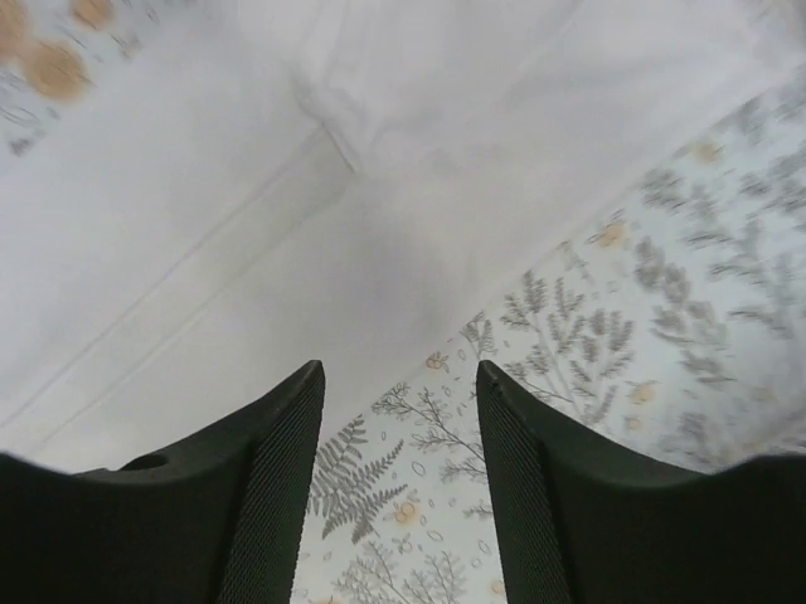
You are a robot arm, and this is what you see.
Which way is the floral cloth located at (659,327) from the gripper, left or right?
right
How much more forward travel do the fingers need to be level with the floral cloth located at (659,327)? (Unit: centimeters) Number only.
10.1
